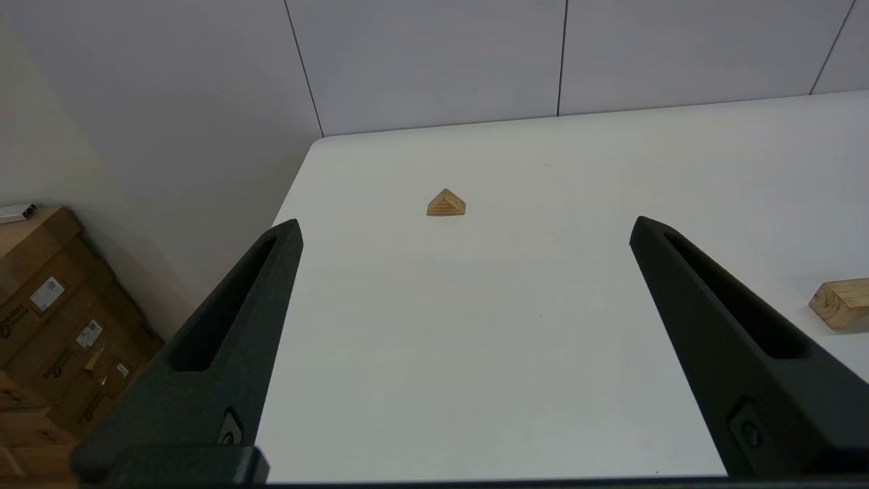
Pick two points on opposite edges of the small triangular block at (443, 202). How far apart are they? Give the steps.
Actual span ≈ 4.2 cm
Opposite edges: (430, 202), (464, 202)
Span in pixels = 464 - 430 = 34 px
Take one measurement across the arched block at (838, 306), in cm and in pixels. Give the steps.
Actual span ≈ 4.1 cm
Opposite edges: (838, 281), (838, 331)
Span in pixels = 331 - 281 = 50 px
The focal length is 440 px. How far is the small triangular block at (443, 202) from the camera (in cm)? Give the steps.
Depth = focal length * actual span / span in pixels = 440 * 4.2 / 34 = 54.4 cm
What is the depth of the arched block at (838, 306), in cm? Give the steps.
Depth = focal length * actual span / span in pixels = 440 * 4.1 / 50 = 36.1 cm
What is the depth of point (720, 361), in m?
0.084
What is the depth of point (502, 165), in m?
0.620
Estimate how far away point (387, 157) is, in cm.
66.4
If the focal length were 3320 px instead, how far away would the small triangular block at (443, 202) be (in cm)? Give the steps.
Depth = focal length * actual span / span in pixels = 3320 * 4.2 / 34 = 410.1 cm
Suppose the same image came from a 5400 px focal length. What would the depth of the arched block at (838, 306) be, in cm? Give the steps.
Depth = focal length * actual span / span in pixels = 5400 * 4.1 / 50 = 442.8 cm
